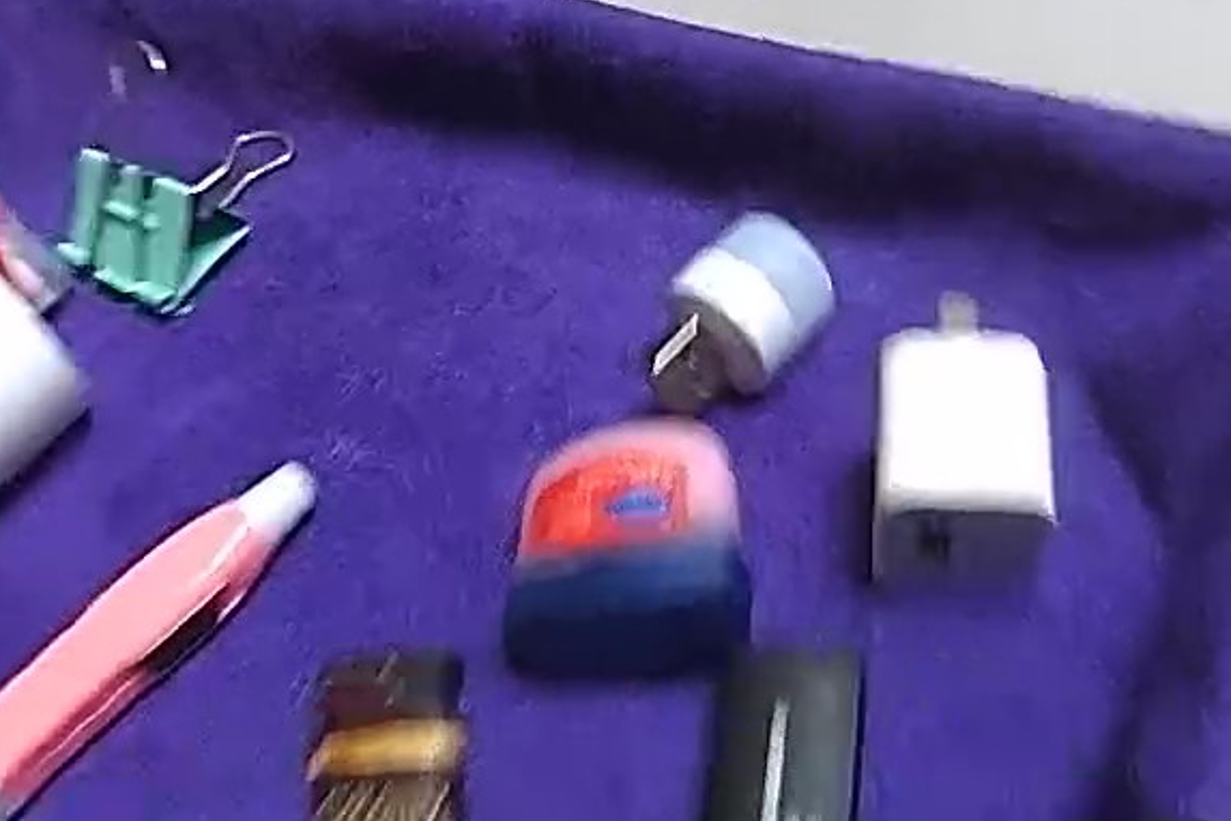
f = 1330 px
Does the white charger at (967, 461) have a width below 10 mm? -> No
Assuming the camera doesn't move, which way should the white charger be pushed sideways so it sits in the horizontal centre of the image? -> Left
